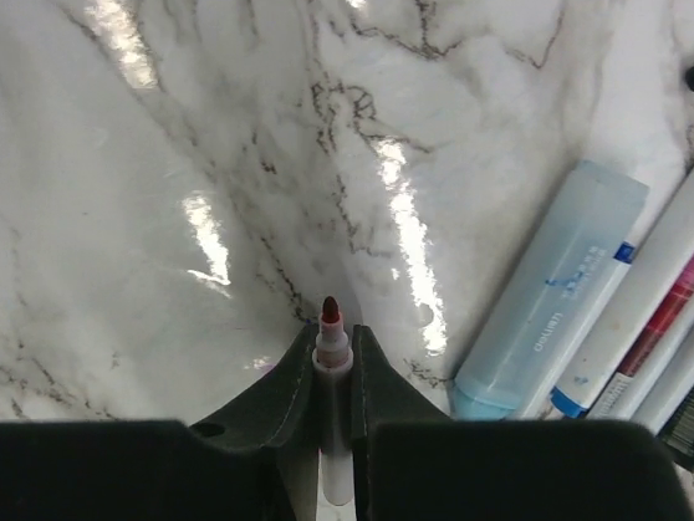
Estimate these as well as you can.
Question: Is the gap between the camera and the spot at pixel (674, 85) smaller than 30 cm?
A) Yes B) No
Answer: A)

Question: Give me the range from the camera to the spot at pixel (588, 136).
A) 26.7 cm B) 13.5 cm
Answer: B)

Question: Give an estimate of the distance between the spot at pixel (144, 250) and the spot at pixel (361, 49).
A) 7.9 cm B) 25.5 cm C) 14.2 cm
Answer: A)

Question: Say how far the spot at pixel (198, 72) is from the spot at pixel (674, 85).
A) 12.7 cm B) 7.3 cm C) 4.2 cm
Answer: A)

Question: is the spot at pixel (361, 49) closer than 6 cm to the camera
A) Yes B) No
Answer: B)

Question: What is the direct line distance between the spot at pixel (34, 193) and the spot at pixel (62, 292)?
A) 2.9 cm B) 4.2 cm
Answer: A)

